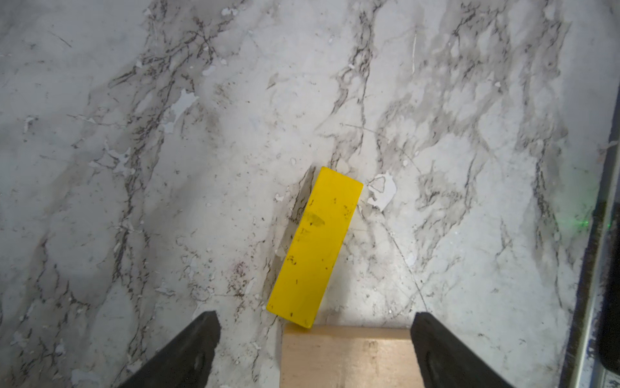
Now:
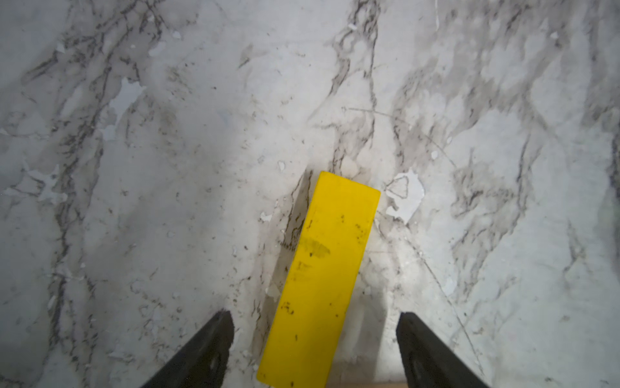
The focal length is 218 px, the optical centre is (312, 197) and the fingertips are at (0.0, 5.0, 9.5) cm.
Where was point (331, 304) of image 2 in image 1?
[323, 260]
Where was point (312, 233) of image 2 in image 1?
[313, 209]
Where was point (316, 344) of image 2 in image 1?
[311, 287]
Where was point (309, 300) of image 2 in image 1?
[307, 255]
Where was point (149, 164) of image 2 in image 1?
[196, 152]
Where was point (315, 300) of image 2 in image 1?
[311, 256]
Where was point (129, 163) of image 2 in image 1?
[181, 150]
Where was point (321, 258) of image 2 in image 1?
[317, 226]
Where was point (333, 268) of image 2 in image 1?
[326, 234]
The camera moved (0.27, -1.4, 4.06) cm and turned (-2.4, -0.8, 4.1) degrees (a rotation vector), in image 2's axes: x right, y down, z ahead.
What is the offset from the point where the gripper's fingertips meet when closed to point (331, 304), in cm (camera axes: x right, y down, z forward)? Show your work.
Match in image 1: (323, 260)
Lens distortion: small
Corrected for the turn = (323, 260) rotated by (2.4, 0.8, -4.1) degrees = (330, 249)
Parallax in y = 249 - 304 = -55 px
Pixels from centre = 249 - 197 = 52 px
Depth = (focal length · move down - pixels from centre · move ahead) / parallax = (218 · (-1.4) - 52 · 4.06) / (-55) = (-305.2 - 211.12) / (-55) = -516.32 / (-55) = 9.4 cm
Right of the camera ≈ 0.8 cm
Down from the camera ≈ 4.3 cm
From the fingertips = (right, down, depth) - fingertips = (0.8, 4.3, 9.4) - (0.0, 5.0, 9.5) = (0.8, -0.7, -0.1) cm
Is that point where the fingertips would close? yes
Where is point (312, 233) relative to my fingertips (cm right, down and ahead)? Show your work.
Match in image 1: (313, 209)
Lens distortion: small
Corrected for the turn = (313, 209) rotated by (2.4, 0.8, -4.1) degrees = (317, 200)
Parallax in y = 200 - 233 = -33 px
Pixels from centre = 200 - 197 = 3 px
Depth = (focal length · move down - pixels from centre · move ahead) / parallax = (218 · (-1.4) - 3 · 4.06) / (-33) = (-305.2 - 12.18) / (-33) = -317.38 / (-33) = 9.6 cm
Right of the camera = (x - centre x) · depth / focal length = (312 - 312) · 9.6 / 218 = 0.0 cm
Down from the camera = (y - centre y) · depth / focal length = (233 - 197) · 9.6 / 218 = 1.6 cm
From the fingertips = (right, down, depth) - fingertips = (0.0, 1.6, 9.6) - (0.0, 5.0, 9.5) = (0.0, -3.4, 0.1) cm
Is that point where the fingertips would close? no
